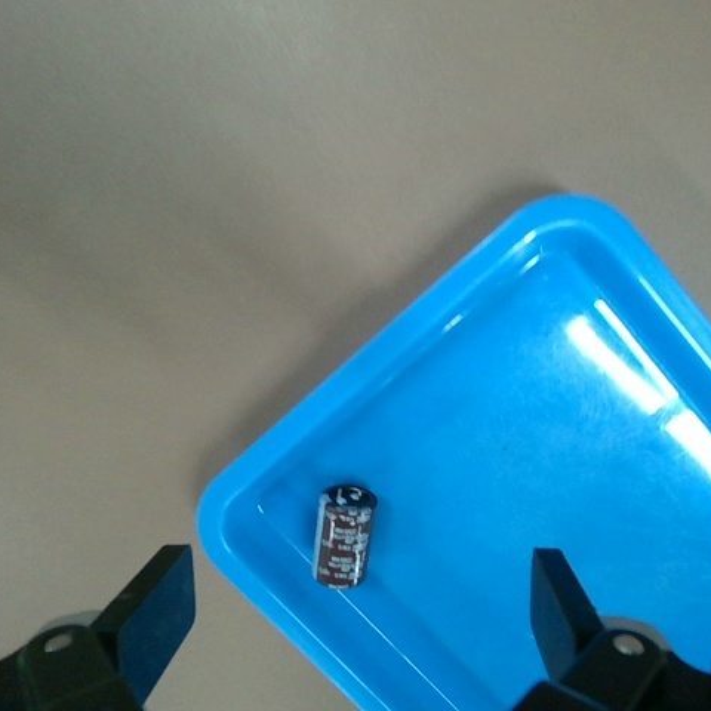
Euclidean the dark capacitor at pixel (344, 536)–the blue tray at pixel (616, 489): 14.6 cm
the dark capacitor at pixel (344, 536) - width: 2.8 cm
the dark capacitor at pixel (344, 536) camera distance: 28.9 cm
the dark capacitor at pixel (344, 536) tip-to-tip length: 5.2 cm
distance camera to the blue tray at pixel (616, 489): 30.5 cm
